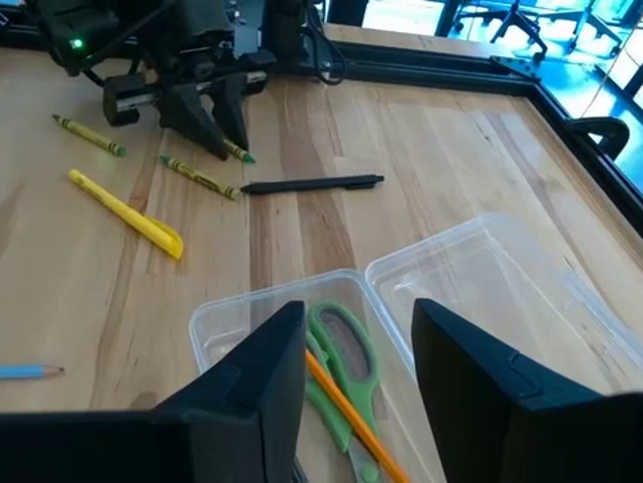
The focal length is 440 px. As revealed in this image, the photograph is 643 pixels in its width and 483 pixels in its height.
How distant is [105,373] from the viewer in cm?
27.1

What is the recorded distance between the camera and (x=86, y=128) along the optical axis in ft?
1.39

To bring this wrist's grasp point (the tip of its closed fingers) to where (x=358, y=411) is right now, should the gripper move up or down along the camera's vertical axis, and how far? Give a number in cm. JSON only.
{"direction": "down", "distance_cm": 8.7}

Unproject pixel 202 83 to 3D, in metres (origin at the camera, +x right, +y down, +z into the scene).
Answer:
(-0.119, -0.157, 0.433)

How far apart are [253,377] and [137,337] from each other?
10.09 inches

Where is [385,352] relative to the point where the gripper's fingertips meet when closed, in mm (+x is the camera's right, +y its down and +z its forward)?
(37, 61, 207)

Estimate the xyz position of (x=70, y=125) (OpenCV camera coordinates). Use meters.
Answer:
(-0.248, -0.114, 0.423)

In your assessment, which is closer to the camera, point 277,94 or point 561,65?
point 277,94

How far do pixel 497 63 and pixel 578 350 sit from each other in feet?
1.61

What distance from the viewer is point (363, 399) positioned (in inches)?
11.01

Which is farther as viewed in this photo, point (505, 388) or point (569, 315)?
point (569, 315)

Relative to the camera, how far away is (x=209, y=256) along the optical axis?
1.144 ft

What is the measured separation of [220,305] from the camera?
0.32 meters

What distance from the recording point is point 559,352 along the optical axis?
0.34 meters

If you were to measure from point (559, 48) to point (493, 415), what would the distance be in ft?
13.76

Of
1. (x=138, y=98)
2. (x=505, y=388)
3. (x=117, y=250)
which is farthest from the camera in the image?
(x=138, y=98)

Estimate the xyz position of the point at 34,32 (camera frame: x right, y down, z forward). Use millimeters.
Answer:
(-340, -246, 506)

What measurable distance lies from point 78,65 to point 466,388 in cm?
44.9

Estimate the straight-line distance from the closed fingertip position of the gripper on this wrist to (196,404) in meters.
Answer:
0.06

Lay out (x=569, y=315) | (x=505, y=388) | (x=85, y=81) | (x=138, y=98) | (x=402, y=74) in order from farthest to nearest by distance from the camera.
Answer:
(x=402, y=74)
(x=85, y=81)
(x=138, y=98)
(x=569, y=315)
(x=505, y=388)

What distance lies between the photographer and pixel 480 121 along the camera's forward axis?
22.69 inches

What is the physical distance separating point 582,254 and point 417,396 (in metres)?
0.25

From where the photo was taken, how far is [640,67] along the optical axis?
3205 millimetres

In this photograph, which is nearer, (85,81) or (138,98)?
(138,98)

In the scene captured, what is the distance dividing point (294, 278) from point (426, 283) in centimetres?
11.3

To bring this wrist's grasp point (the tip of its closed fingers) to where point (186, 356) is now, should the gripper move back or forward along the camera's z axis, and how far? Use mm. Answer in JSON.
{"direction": "forward", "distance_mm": 179}

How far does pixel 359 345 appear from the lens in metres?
0.31
